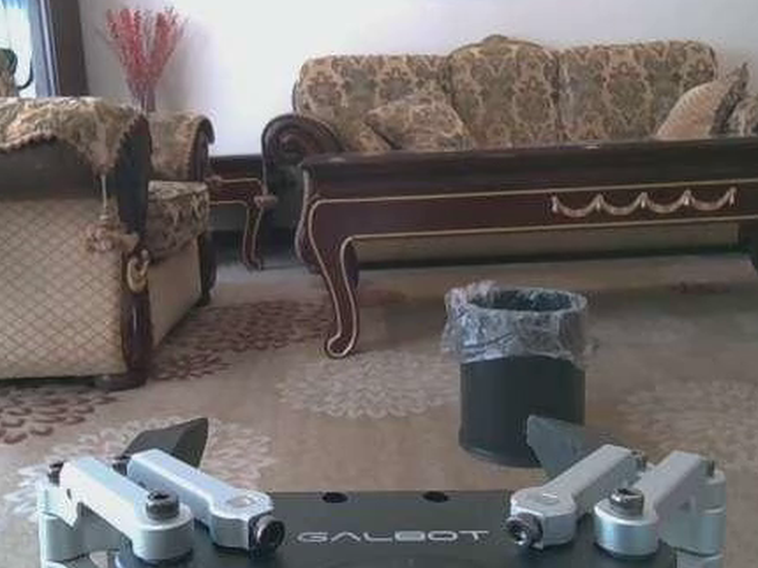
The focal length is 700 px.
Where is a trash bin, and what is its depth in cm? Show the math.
Location: (517, 341)
Endpoints: (460, 372), (584, 379)
Size in pixels = sqrt((584 - 460)^2 + (379 - 372)^2) = 124 px
True size: about 20.0 cm
Depth = focal length * true size / size in pixels = 700 * 20.0 / 124 = 112.9 cm
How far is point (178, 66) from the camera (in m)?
3.692
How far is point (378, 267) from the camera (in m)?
2.949
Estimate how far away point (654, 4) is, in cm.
358.4
